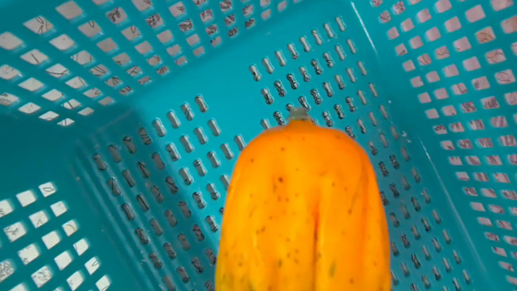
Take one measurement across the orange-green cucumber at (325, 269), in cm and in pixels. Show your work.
True size ≈ 3.8 cm
Opposite edges: (216, 271), (390, 269)
Size in pixels = √((390 - 216)² + (271 - 269)²) = 174 px
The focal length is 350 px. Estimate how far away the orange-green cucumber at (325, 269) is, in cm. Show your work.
Distance = focal length · true size / size in pixels = 350 · 3.8 / 174 = 7.6 cm
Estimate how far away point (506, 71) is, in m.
0.173
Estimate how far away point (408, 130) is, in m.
0.235
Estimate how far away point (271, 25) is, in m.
0.213
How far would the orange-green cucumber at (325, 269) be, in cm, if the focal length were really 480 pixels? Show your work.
Distance = focal length · true size / size in pixels = 480 · 3.8 / 174 = 10.5 cm
